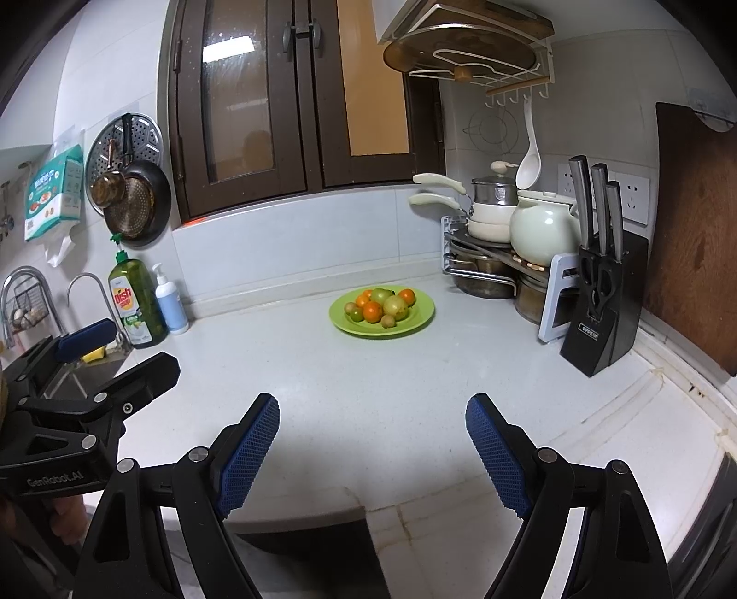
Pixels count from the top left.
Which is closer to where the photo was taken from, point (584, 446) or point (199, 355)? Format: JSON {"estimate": "point (584, 446)"}
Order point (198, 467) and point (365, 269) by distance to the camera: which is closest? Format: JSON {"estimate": "point (198, 467)"}
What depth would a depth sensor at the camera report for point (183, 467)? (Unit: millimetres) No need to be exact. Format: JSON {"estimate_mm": 65}
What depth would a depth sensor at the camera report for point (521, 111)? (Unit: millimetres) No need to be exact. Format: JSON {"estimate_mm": 472}
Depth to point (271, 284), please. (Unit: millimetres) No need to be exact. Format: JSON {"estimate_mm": 707}
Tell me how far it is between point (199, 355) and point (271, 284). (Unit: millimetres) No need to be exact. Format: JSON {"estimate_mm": 275}
